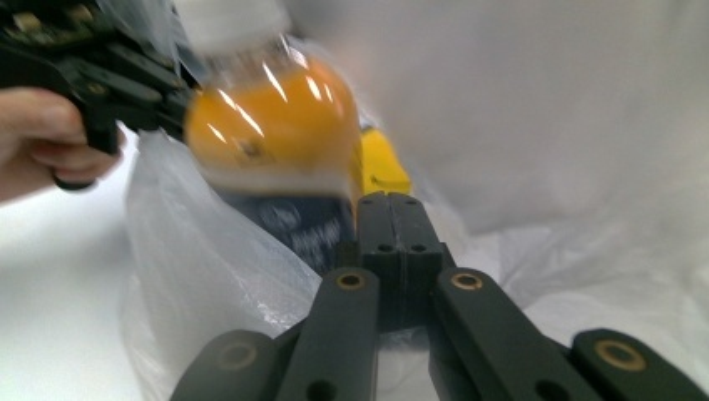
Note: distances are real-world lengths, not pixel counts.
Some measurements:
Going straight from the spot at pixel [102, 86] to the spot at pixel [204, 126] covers 4 in.
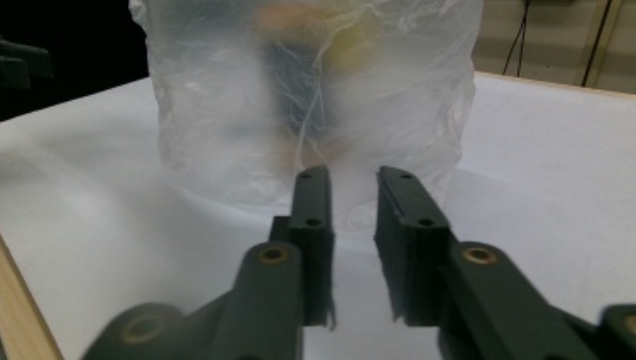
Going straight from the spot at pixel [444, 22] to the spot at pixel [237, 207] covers 8 in.
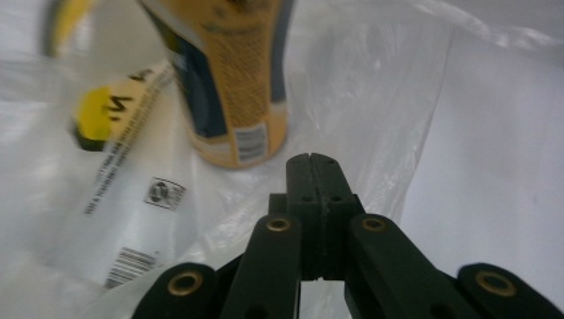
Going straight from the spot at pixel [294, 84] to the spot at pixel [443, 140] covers 4 in.
